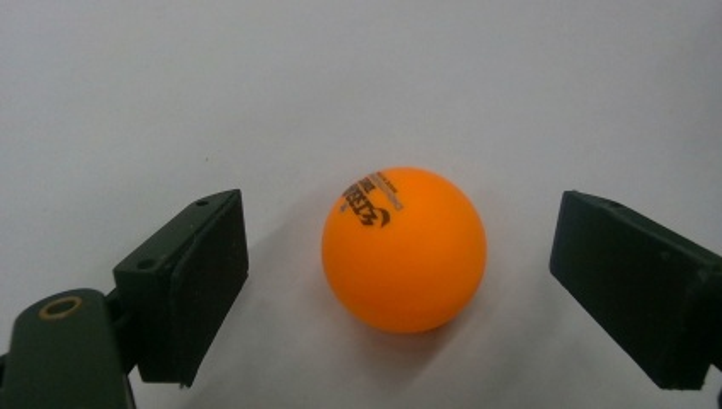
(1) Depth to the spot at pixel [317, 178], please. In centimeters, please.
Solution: 12.4 centimeters
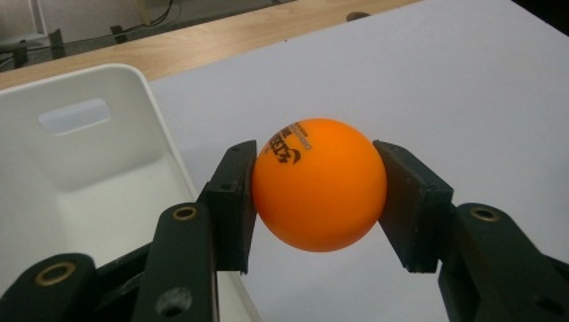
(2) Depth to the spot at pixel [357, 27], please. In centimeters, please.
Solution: 40.4 centimeters
